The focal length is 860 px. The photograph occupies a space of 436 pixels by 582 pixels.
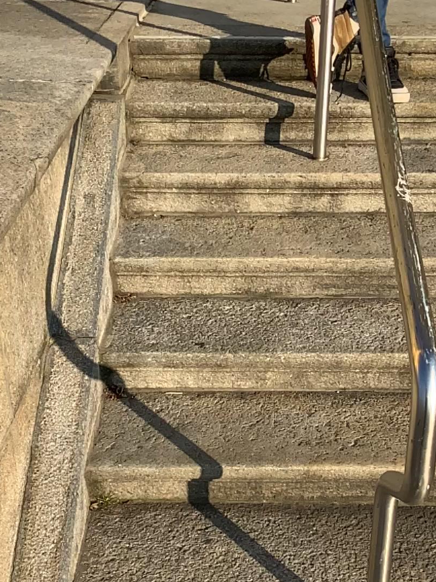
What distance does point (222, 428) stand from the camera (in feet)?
7.13

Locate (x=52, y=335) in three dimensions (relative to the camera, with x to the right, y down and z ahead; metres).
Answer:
(-0.40, 0.11, 2.07)

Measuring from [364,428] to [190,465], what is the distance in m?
0.46

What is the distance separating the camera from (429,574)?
1.85m

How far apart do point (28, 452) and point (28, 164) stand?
2.20 ft

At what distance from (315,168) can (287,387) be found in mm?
880

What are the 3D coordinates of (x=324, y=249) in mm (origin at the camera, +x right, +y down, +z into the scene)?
(315, -120, 2567)

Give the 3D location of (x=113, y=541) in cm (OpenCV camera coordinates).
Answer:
(-24, 57, 193)

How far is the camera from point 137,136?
2888mm

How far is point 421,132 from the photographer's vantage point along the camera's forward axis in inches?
114

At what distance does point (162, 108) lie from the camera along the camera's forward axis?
10.0ft

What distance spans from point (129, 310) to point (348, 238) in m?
0.72

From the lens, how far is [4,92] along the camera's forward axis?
209 centimetres

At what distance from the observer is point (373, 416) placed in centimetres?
220

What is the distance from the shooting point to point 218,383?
222cm

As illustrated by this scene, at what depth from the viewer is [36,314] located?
190 cm
